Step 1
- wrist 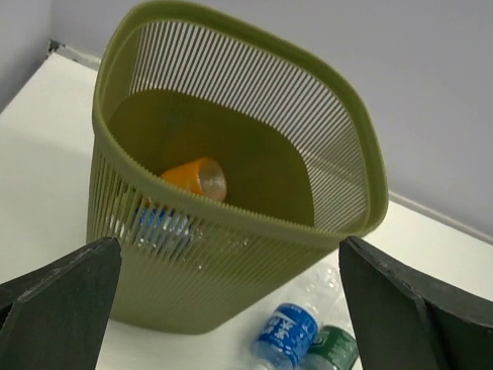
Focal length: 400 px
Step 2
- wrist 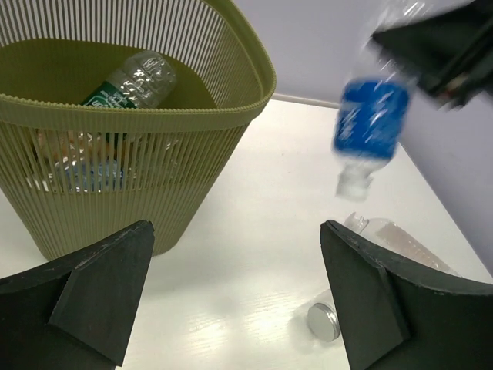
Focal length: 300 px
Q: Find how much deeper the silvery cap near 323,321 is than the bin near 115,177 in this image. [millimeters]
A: 185 mm
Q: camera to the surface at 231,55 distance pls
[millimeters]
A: 332 mm
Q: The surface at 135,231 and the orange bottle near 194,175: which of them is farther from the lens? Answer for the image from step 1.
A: the orange bottle near 194,175
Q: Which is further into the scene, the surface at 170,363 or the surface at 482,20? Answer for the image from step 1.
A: the surface at 482,20
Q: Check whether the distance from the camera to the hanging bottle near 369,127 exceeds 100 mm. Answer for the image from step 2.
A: yes
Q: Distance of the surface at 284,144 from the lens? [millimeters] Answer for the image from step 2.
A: 699 mm
